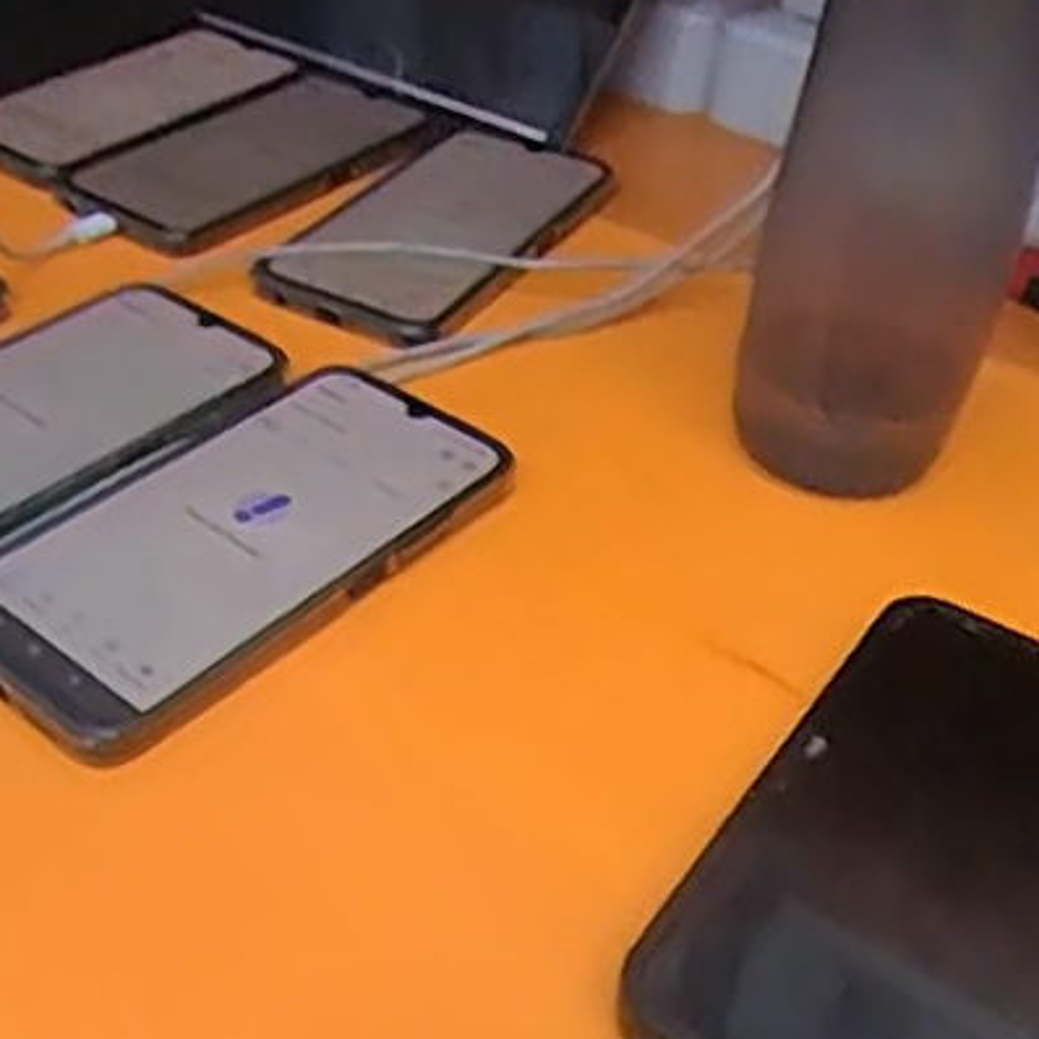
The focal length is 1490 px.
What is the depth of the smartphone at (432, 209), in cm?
58.8
